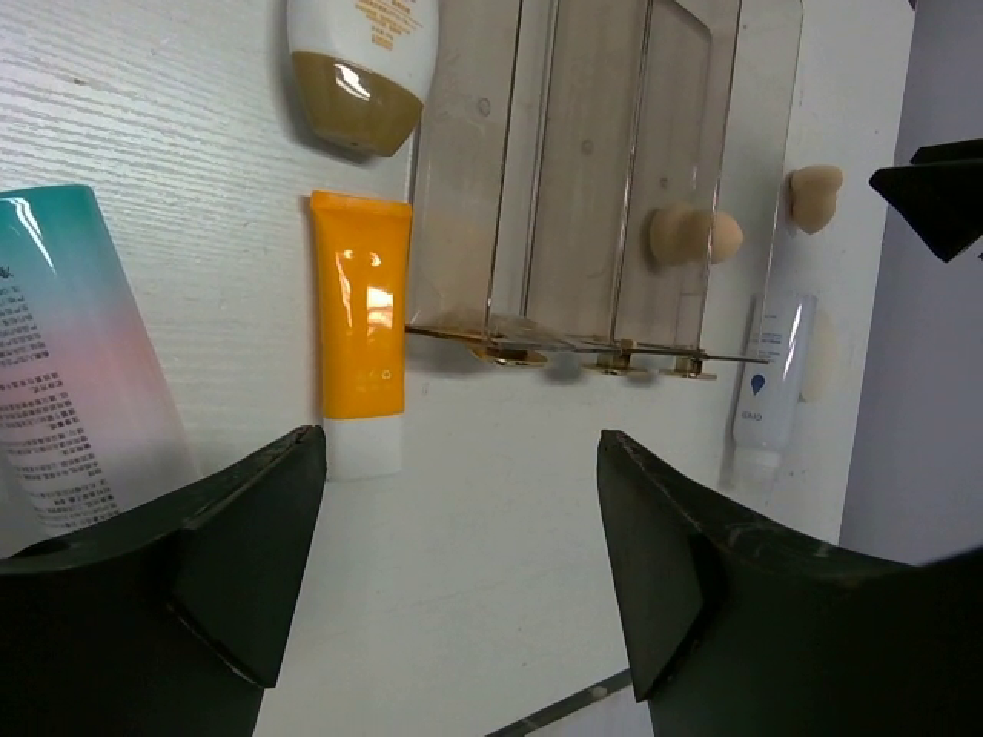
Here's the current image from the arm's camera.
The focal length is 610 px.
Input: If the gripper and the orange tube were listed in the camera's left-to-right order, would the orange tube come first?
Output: Yes
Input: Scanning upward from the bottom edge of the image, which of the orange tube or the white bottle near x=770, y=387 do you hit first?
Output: The white bottle
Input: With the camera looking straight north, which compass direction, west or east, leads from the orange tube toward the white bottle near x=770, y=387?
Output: East
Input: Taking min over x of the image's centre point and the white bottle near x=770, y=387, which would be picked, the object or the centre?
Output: The centre
